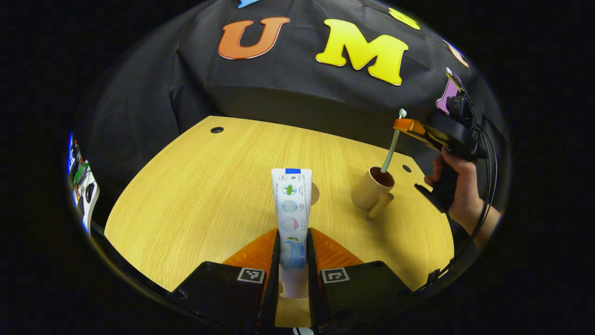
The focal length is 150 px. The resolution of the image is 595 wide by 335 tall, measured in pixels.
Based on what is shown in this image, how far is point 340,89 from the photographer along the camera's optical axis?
457 millimetres

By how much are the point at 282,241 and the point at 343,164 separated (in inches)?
15.04

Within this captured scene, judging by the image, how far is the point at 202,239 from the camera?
0.669ft

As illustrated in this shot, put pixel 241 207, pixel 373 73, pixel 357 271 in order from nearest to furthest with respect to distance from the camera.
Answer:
pixel 357 271, pixel 241 207, pixel 373 73

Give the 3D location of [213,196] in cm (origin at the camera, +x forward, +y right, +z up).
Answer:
(28.3, -18.1, -5.9)

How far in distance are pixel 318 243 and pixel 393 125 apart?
64.2 cm

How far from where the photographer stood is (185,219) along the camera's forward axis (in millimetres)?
221

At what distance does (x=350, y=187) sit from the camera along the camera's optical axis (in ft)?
1.235

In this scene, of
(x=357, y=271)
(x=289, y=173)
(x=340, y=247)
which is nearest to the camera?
(x=357, y=271)

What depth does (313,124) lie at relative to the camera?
0.579 m

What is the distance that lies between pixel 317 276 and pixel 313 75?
1.955ft

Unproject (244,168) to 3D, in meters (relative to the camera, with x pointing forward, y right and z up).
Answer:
(0.367, -0.135, 0.012)

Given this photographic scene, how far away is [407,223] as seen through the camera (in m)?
0.298

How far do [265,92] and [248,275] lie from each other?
0.602 metres

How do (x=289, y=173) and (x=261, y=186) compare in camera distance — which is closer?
(x=289, y=173)

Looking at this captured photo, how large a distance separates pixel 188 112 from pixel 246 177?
23.00 inches

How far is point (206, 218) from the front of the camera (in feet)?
0.783

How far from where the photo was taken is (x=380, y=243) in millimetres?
254

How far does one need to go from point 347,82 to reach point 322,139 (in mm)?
276

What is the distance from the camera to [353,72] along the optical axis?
400mm

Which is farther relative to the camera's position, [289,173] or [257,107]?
[257,107]

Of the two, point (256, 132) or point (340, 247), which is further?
point (256, 132)

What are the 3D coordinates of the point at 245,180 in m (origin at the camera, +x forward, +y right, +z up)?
(0.336, -0.121, -0.022)
